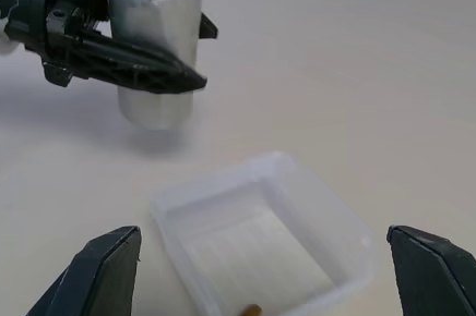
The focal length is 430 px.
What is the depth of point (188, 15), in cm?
24.3
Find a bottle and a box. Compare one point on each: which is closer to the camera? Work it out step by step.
Bottle: pixel (156, 14), depth ≈ 23.4 cm
Box: pixel (264, 251), depth ≈ 28.5 cm
Compare the depths: 23.4 < 28.5
Closer: bottle
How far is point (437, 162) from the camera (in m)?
0.352
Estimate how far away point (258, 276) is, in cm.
27.0
